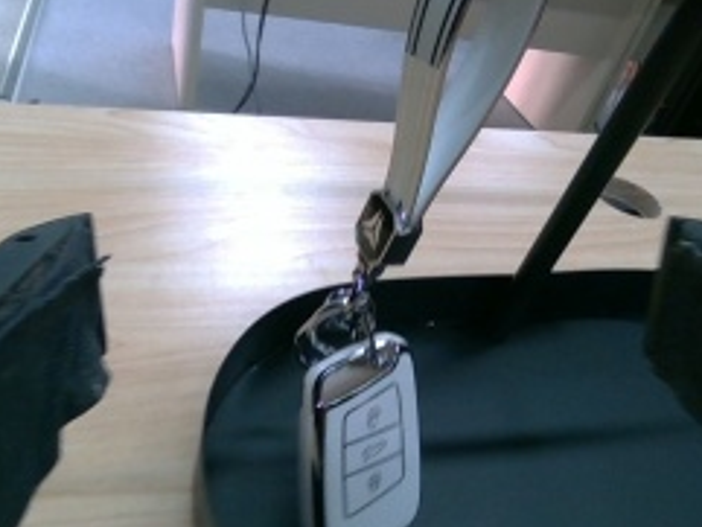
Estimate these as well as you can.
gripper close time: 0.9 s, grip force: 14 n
### What distance is there between the white key fob @ (x=359, y=449) and the surface at (x=557, y=365)? Roughly is fine.
The distance is about 14 cm.

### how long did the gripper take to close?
0.9 s

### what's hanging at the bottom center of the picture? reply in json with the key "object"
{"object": "car key fob"}

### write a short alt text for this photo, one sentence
a car key on a strap hangs over a dark tray on a light wooden table, between two dark gripper fingers.

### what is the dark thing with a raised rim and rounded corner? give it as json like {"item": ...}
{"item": "tray"}

